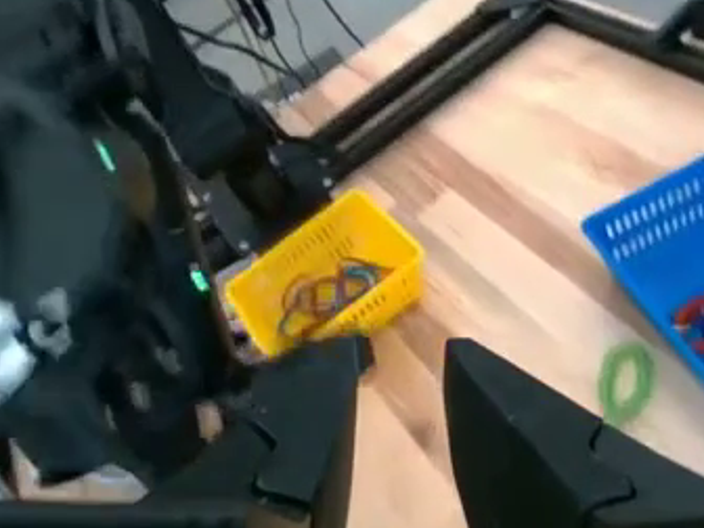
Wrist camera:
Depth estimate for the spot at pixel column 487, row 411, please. It's about 3.3in away.
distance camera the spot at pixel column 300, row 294 I'd say 24.7in.
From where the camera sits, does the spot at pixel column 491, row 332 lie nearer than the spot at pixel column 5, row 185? No.
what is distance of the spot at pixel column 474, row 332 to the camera Around 21.7in.
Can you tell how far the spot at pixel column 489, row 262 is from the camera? 23.0in.
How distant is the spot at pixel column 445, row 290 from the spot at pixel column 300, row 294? About 5.3in apart.
